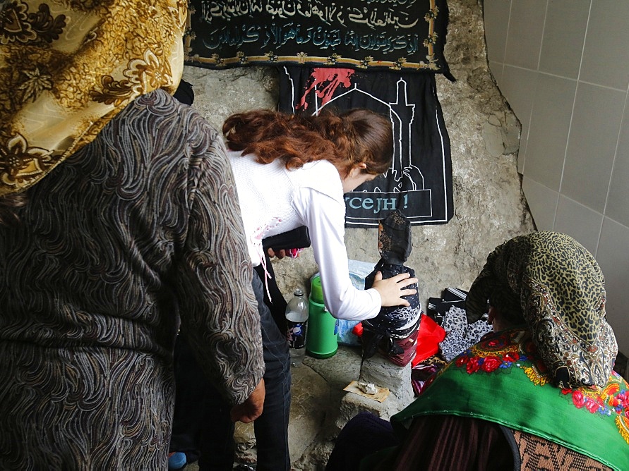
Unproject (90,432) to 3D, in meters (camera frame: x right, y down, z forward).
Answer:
(-0.39, 0.35, 1.07)

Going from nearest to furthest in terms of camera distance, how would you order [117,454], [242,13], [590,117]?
[117,454], [590,117], [242,13]

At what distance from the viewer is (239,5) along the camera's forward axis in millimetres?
2961

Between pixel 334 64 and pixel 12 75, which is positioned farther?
pixel 334 64

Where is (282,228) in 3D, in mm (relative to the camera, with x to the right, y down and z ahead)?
(-86, -20, 1637)

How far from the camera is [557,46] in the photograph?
256 cm

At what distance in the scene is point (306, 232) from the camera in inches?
68.7

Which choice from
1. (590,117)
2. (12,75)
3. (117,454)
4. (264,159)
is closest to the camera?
(12,75)

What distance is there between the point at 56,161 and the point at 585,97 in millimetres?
2129

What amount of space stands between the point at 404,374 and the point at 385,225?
2.20 ft

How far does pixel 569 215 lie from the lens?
256 cm

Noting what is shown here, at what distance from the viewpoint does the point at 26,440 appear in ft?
3.44

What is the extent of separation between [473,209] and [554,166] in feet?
1.72

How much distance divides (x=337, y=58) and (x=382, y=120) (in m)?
1.45

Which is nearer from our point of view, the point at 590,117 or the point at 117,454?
the point at 117,454

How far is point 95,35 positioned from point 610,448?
1156 millimetres

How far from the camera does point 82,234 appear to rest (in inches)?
38.2

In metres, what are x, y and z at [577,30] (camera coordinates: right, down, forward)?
(1.06, -0.83, 2.42)

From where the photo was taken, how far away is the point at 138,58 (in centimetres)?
92

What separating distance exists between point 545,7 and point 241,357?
226cm

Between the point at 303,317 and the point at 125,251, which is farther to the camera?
the point at 303,317

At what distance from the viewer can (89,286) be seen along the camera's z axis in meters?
1.01

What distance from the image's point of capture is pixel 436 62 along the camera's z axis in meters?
3.08
